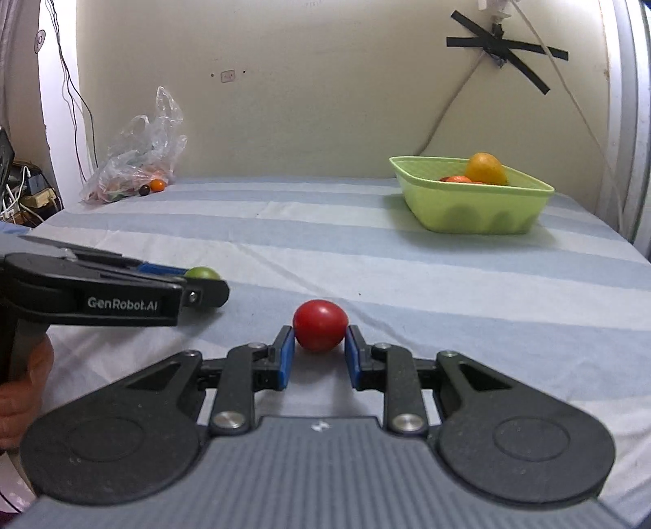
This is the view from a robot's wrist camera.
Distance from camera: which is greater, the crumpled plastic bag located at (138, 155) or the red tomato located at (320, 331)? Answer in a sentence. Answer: The crumpled plastic bag is the farther one.
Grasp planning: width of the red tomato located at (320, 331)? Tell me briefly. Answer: Best guess: 0.026 m.
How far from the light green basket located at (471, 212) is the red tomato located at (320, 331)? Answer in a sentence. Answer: I'd say 0.201 m.
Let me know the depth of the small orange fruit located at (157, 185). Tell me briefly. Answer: 0.549 m or so.
